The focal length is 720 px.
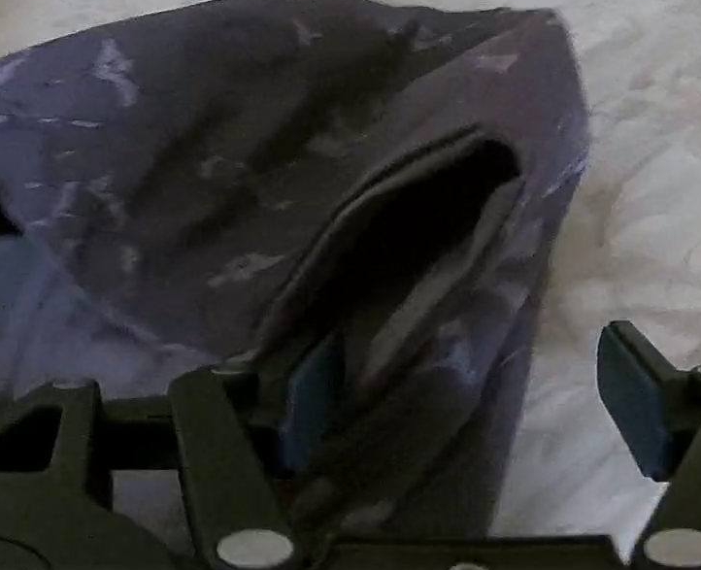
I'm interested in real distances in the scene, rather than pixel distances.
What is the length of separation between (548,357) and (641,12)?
0.184 m

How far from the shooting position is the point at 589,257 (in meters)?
0.197

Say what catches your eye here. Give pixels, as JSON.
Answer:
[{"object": "garment", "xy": [232, 136]}]

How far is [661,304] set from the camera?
0.180 metres

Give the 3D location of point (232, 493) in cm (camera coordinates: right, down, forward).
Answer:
(-1.3, 2.2, 7.3)

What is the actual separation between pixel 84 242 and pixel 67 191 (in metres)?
0.014

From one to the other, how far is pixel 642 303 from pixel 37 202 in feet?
0.513

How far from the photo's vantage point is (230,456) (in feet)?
0.264

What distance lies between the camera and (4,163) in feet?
0.563

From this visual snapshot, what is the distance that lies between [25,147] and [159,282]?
53mm

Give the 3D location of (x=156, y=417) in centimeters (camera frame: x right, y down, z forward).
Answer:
(-2.7, 1.8, 9.6)

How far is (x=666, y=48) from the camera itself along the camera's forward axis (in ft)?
0.847

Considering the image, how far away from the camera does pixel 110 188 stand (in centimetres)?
17.1

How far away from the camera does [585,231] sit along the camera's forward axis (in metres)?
0.203

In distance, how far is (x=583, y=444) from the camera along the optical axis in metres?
0.156
